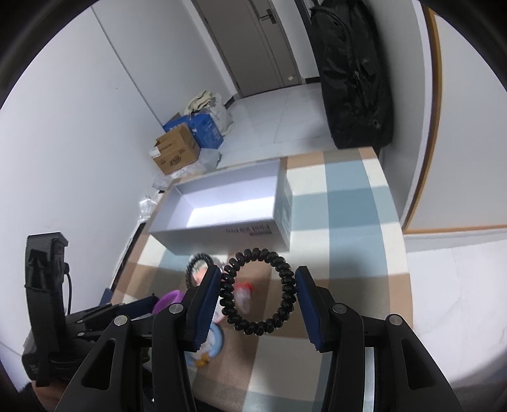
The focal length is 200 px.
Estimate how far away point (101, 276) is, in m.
0.787
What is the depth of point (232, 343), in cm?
17.5
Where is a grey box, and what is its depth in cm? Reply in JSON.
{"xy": [234, 209], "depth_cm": 30.0}
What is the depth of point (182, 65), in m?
1.321
